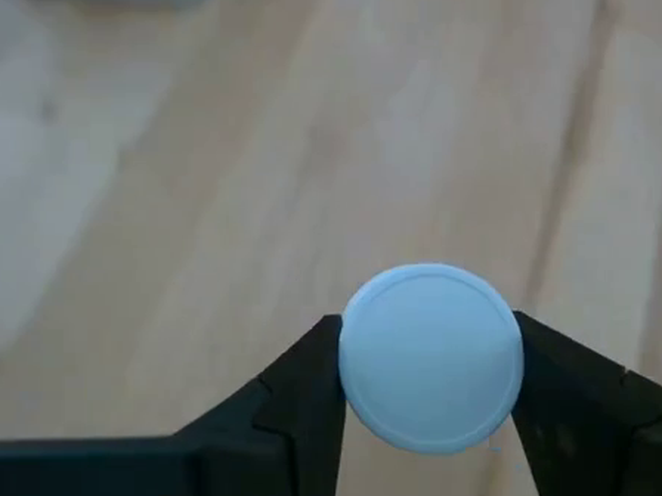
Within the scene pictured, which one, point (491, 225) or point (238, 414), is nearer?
point (238, 414)

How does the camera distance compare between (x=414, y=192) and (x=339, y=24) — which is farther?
(x=339, y=24)

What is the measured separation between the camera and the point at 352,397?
89 mm

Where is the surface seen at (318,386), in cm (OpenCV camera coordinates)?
(-0.2, 2.1, 7.4)

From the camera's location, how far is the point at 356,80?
0.773 ft

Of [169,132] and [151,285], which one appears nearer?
[151,285]

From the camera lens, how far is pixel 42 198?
0.230 m

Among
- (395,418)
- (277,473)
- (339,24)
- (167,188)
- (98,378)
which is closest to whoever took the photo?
(277,473)

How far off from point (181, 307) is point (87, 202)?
0.070m

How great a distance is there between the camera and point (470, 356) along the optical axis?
88mm

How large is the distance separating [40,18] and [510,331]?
30.0cm

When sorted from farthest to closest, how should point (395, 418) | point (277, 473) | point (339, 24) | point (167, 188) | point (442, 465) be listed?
point (339, 24) → point (167, 188) → point (442, 465) → point (395, 418) → point (277, 473)

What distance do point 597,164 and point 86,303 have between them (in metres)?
0.230

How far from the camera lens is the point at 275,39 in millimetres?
250

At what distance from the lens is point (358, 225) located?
208 millimetres

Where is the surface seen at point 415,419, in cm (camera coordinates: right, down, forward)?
(1.6, 3.1, 8.6)

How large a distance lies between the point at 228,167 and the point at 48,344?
104 millimetres

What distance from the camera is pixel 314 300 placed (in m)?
0.198

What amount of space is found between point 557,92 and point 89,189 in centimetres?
22.5

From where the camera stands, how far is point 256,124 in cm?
23.2

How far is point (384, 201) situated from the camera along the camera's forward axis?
21.0 centimetres

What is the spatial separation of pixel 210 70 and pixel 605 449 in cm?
24.0

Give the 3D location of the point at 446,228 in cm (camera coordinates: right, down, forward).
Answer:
(5.0, -0.9, 20.3)
